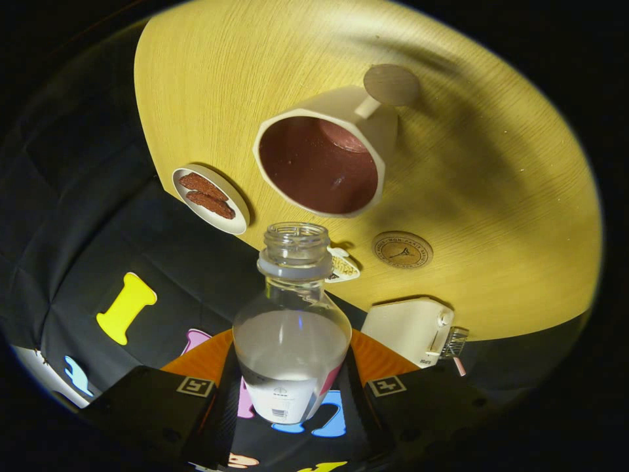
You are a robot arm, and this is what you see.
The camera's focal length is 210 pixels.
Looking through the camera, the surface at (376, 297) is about fifty centimetres away.
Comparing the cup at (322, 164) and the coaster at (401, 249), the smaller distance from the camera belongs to the cup.
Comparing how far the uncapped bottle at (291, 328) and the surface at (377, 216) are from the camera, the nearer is the uncapped bottle at (291, 328).
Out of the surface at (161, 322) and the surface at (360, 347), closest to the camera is the surface at (360, 347).
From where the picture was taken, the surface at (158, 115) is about twenty-two centimetres away.
